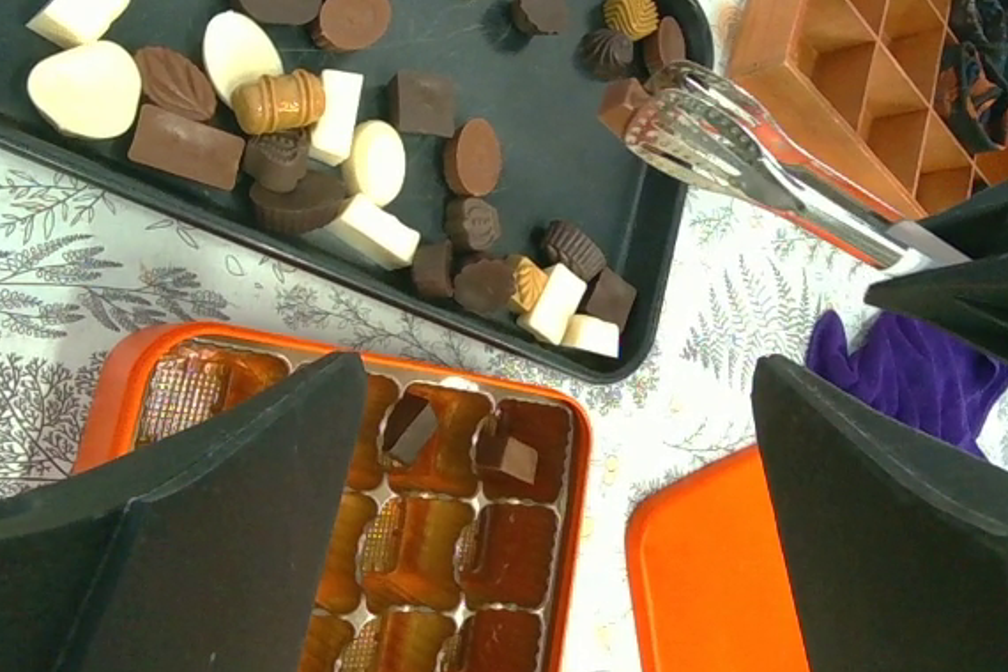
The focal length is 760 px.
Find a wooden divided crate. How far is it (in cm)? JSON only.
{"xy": [844, 36], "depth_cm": 54.5}
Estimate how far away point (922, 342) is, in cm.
59.7
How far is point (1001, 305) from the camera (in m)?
0.339
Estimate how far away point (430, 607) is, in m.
0.297
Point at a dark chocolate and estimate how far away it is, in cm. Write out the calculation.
Pixel: (183, 147)
Endpoints: (178, 176), (195, 122)
Apparent span = sqrt((195 - 178)^2 + (176 - 122)^2) = 57 px
Real span ≈ 2.0 cm
Depth = focal length * real span / apparent span = 760 * 2.0 / 57 = 26.7 cm
